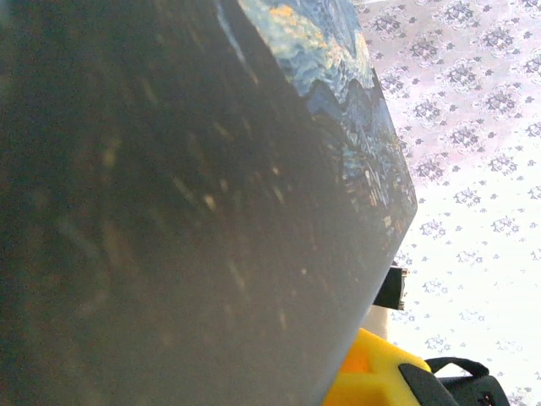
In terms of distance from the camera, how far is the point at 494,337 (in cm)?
63.9

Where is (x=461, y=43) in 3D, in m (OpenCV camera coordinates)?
(0.355, -0.303, 0.622)

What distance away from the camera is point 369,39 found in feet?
2.141

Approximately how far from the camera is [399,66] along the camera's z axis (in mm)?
645

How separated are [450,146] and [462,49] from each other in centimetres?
18.4

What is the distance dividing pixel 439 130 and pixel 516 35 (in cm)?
21.2

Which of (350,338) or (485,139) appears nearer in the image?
(350,338)

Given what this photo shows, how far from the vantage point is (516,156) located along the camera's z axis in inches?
24.28

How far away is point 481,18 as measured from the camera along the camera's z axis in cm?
61.3

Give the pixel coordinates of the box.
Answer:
(195,211)

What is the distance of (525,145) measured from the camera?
2.013 feet

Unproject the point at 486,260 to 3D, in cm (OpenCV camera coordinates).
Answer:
(41.0, 10.9, 63.6)

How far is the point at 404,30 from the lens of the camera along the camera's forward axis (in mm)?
639

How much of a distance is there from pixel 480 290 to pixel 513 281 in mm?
61

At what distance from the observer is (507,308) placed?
24.92 inches

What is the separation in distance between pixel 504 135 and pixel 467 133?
2.58 inches

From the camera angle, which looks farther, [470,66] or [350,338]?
[470,66]

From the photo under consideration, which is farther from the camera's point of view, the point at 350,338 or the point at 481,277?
the point at 481,277
